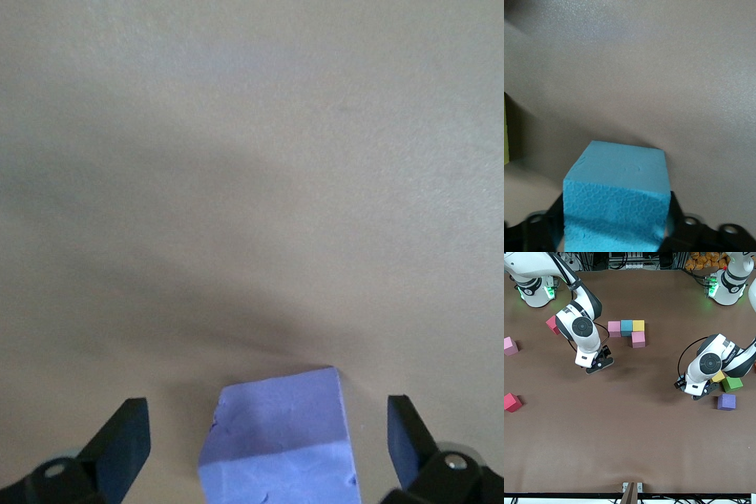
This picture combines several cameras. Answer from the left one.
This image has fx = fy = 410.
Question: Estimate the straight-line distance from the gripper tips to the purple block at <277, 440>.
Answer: Close to 1.5 centimetres.

